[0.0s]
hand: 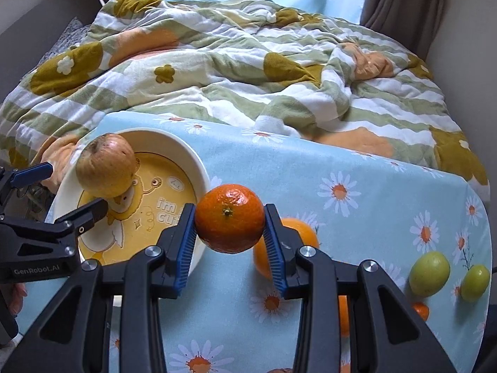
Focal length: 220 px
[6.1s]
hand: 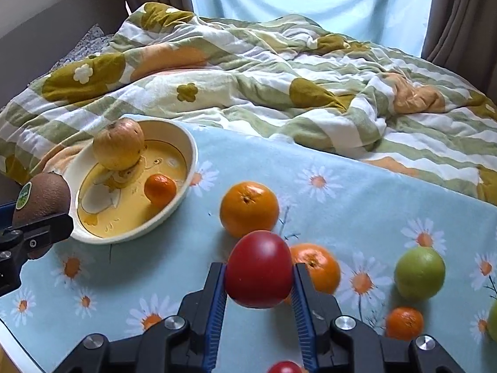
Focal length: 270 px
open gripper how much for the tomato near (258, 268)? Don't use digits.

twenty-eight millimetres

